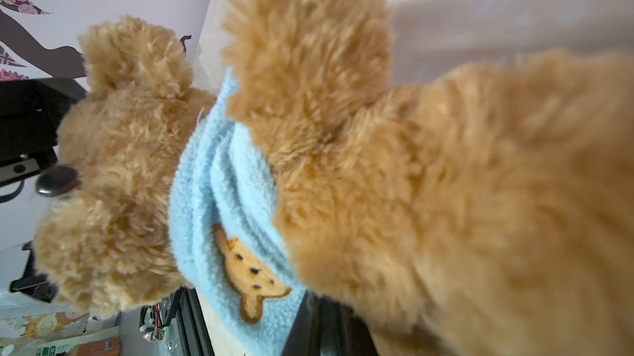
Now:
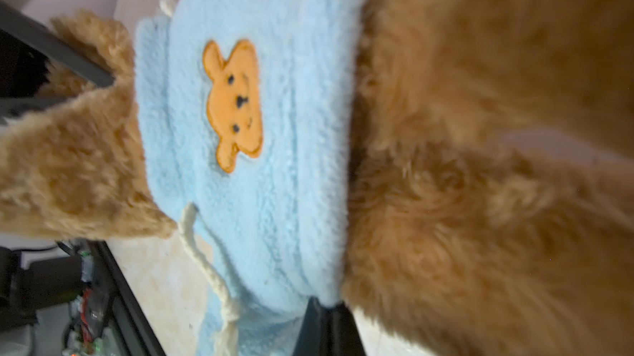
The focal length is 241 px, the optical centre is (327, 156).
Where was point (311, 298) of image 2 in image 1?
moved
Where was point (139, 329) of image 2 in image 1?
[195, 337]
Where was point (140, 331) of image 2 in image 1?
[196, 339]
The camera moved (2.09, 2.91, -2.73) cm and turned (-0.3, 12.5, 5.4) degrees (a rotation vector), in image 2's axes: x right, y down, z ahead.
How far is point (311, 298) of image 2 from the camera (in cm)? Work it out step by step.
Same point in image 1: it moved, so can't triangulate
Depth ~ 8.0 cm
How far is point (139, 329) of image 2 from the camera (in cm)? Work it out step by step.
Same point in image 1: (195, 337)
Lens distortion: small, but non-square pixels can throw off triangulation
Depth ~ 26.9 cm
